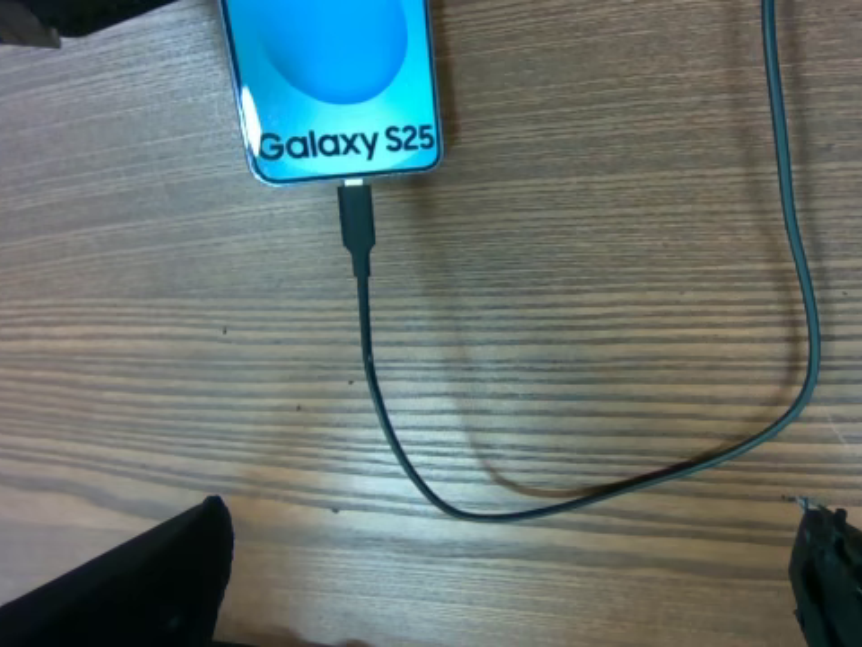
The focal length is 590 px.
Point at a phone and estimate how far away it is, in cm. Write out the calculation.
Position in the image: (333, 62)
Edge pixels: (235, 94), (435, 75)
Span in the image = sqrt((435 - 235)^2 + (94 - 75)^2) = 201 px
Actual span: about 7.3 cm
Distance from the camera = focal length * actual span / span in the image = 590 * 7.3 / 201 = 21.4 cm
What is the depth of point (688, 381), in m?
0.239
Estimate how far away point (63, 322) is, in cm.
31.4
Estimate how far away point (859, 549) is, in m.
0.078
